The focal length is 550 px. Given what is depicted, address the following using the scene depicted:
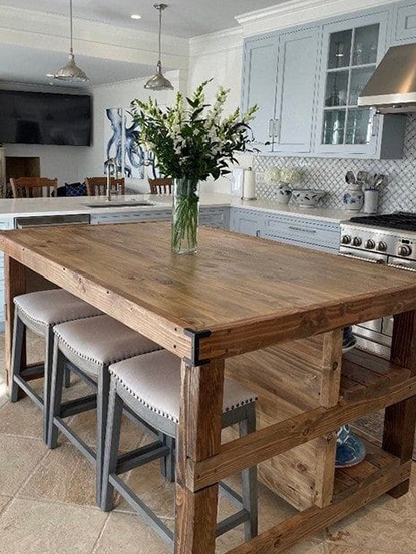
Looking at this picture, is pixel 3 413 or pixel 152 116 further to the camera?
pixel 3 413

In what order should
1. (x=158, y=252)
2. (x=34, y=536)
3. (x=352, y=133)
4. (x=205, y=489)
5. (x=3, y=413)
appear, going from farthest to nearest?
(x=352, y=133)
(x=3, y=413)
(x=158, y=252)
(x=34, y=536)
(x=205, y=489)

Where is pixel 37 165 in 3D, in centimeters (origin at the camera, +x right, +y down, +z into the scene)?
(-313, -204, 1011)

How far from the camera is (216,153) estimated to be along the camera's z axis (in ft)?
7.05

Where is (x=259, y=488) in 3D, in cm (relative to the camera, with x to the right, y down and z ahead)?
(21, 87, 227)

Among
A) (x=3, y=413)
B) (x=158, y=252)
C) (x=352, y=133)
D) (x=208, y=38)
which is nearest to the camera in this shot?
(x=158, y=252)

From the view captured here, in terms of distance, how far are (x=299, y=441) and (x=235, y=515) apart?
373mm

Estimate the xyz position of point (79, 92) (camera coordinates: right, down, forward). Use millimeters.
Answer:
(-2293, -3296, 9838)

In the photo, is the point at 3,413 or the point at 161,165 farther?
the point at 3,413

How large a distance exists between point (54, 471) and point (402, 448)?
1.42 meters

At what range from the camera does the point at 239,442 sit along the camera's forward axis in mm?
1614

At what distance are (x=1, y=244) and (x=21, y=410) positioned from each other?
86 cm

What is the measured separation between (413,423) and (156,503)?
3.43 ft

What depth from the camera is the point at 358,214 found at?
4.44 metres

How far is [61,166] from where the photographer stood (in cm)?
1026

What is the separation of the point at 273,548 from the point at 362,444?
2.11 ft

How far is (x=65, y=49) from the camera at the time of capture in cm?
556

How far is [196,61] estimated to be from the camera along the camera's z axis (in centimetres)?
631

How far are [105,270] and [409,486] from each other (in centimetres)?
154

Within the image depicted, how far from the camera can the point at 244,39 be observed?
5.13 meters

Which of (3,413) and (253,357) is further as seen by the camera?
(3,413)

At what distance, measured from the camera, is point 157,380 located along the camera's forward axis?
6.02ft

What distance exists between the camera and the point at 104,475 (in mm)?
2022
